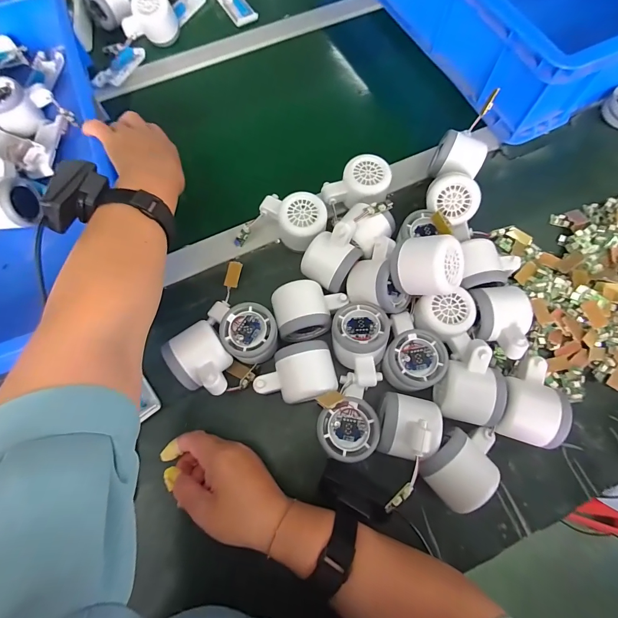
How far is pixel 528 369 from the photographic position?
1.117 feet

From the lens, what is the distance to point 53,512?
163 millimetres

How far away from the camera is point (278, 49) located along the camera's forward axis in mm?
576

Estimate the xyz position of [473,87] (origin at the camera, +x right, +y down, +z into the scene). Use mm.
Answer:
(237, -318, 486)

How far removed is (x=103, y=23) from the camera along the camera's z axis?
0.558 metres

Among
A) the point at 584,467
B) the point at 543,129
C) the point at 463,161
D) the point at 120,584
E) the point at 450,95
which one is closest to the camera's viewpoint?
the point at 120,584

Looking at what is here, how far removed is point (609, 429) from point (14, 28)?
3.153 ft

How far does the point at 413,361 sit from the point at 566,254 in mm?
256

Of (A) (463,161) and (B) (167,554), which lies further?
(A) (463,161)

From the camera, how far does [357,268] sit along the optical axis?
384mm

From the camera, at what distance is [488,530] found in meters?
0.331

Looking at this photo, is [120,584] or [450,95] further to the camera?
[450,95]

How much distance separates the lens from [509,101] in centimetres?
45.0

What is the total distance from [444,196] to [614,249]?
21.5 centimetres

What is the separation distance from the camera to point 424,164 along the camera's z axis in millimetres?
463

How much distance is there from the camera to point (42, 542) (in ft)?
0.510

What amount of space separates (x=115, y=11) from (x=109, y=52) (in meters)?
0.085

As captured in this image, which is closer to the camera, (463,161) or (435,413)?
(435,413)

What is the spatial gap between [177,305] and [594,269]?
19.71 inches

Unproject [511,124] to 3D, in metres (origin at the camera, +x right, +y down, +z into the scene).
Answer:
(0.275, -0.251, 0.459)

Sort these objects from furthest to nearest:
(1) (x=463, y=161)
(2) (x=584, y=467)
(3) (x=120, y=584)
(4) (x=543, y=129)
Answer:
(4) (x=543, y=129) → (1) (x=463, y=161) → (2) (x=584, y=467) → (3) (x=120, y=584)

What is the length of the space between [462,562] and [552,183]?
0.474 m

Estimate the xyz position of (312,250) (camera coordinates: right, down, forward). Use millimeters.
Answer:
(4, -65, 375)
